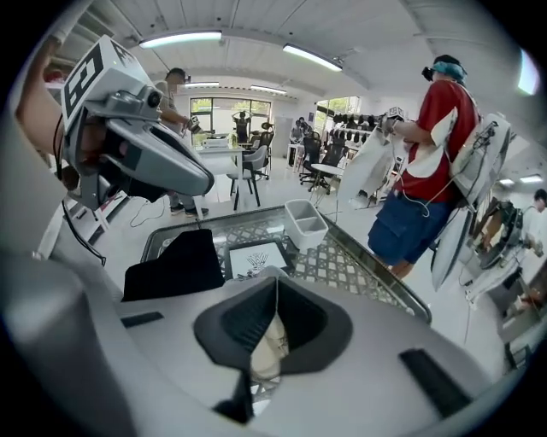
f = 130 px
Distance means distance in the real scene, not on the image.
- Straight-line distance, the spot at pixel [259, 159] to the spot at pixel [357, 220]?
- Approximately 65.1 in.
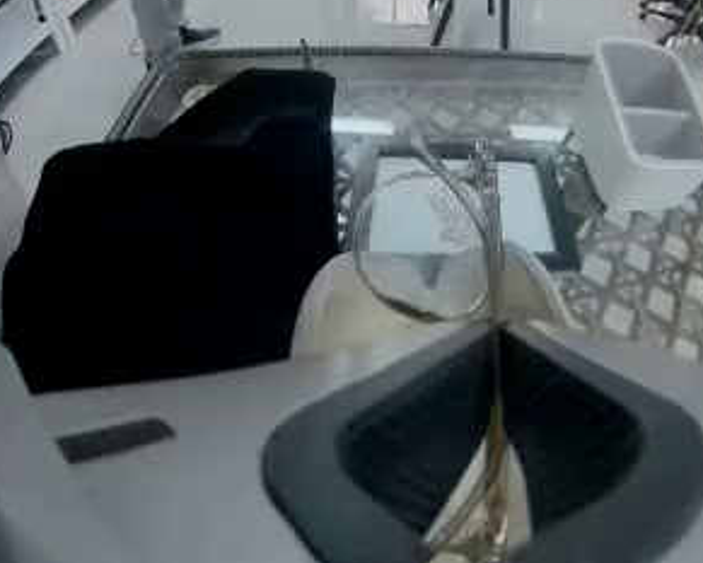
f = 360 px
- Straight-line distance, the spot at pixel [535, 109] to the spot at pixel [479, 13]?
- Approximately 70.8 in.
